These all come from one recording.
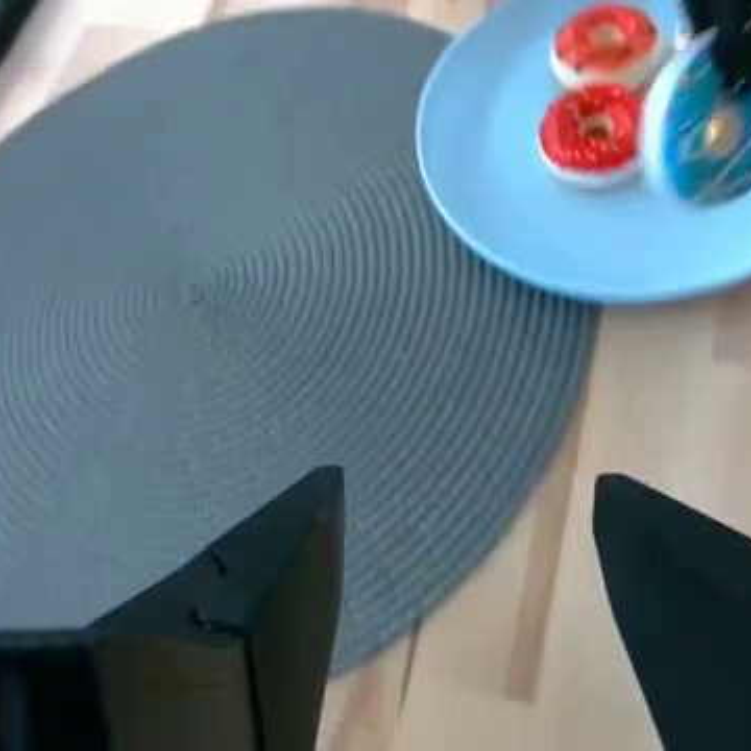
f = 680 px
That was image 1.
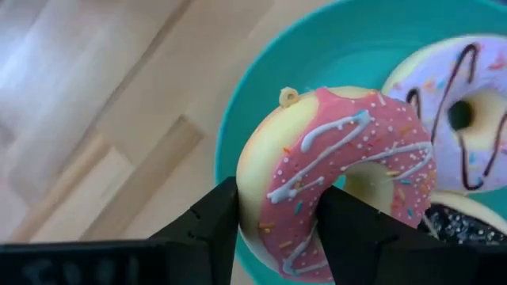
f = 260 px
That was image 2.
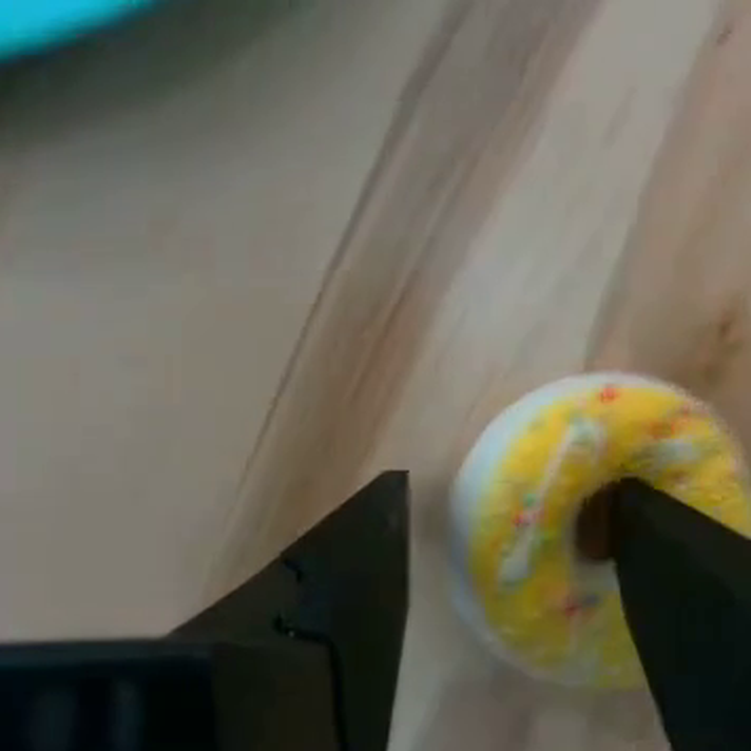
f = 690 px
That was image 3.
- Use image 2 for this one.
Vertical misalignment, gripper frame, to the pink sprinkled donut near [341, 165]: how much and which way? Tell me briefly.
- Roughly 19 mm up.
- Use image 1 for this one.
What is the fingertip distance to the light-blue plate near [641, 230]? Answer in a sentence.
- The gap is 208 mm.
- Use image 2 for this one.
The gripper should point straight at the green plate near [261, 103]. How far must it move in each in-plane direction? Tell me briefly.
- 7 mm left and 26 mm up, roughly.
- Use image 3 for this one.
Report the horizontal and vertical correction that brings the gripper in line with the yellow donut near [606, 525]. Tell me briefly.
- Roughly 13 mm right and 1 mm down.
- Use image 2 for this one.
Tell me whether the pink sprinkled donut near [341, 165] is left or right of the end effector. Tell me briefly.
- Right, I think.
